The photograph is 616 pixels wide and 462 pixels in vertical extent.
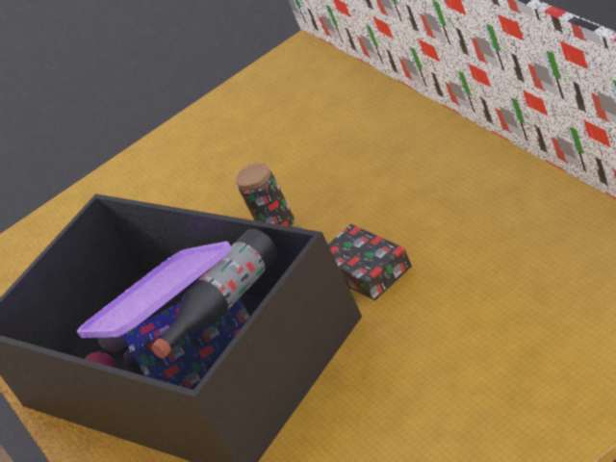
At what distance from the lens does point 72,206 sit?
3.226 m

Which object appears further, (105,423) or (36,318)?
(36,318)

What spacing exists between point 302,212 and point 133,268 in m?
0.382

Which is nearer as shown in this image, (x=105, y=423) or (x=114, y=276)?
(x=105, y=423)

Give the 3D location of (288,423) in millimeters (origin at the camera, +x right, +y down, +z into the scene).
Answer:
(-35, 342, 2424)

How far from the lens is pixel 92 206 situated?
2.790 metres

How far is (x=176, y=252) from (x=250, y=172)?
22.3cm

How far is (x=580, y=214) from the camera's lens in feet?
8.390

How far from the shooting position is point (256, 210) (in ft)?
9.183

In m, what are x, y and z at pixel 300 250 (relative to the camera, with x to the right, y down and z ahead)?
(-0.013, 0.036, 2.497)

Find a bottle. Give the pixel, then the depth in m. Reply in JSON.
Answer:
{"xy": [219, 288], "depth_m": 2.414}

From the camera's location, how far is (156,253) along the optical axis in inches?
111.01

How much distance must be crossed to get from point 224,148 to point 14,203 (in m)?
2.138

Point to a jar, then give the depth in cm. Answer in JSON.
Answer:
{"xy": [264, 195], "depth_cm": 277.5}

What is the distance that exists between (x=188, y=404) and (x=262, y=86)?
124.1cm

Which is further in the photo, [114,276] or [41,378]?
[114,276]

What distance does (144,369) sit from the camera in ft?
8.236

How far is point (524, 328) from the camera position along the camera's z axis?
238.8 cm

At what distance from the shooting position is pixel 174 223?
105.79 inches
